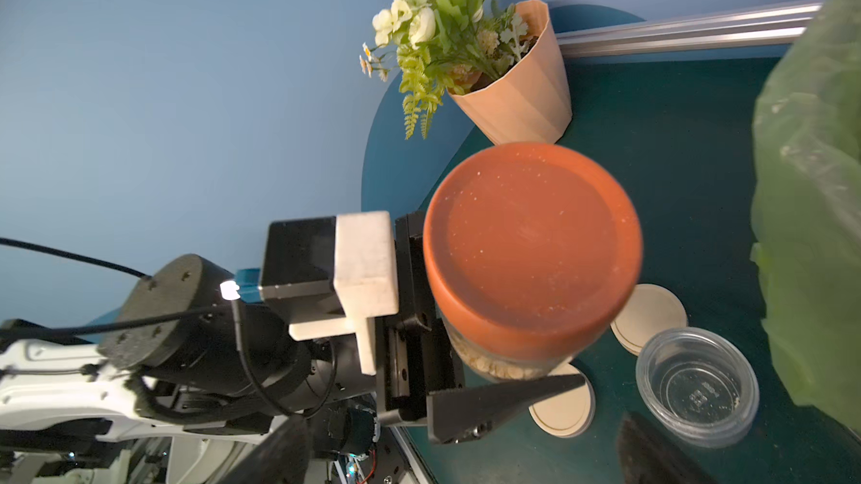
[request] in gripper frame, up/down to the rust-red lid?
A) 2 inches up B) 2 inches down
[reply] A
[request] Which side of the fingers is the rust-red lid on, and how far over?
A) 1 inch right B) 1 inch left
[reply] A
[request] How far into the scene is the rust-red lid, counting from the camera?
A) 4 inches B) 6 inches
[reply] A
